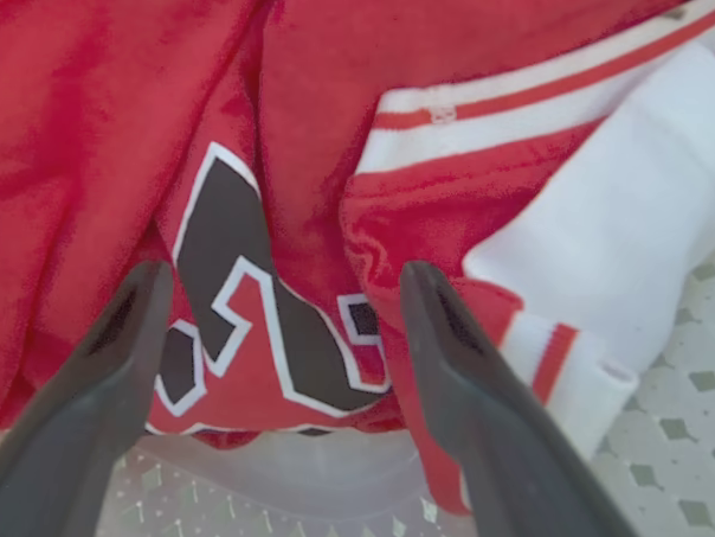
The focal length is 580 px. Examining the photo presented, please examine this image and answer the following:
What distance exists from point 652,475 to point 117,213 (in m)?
0.133

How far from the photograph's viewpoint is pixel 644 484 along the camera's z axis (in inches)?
5.45

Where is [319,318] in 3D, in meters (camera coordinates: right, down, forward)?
(-0.009, 0.011, 0.134)

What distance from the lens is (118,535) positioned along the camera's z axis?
0.161 meters

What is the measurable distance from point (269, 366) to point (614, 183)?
0.083 m

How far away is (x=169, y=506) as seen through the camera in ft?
0.590

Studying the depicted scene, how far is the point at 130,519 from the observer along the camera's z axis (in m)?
0.168

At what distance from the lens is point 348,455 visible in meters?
0.205

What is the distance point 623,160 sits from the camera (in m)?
0.121

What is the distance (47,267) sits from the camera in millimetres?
132

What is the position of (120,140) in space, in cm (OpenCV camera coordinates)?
(-5.3, -2.9, 12.0)

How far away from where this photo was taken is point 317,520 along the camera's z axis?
19.8 cm
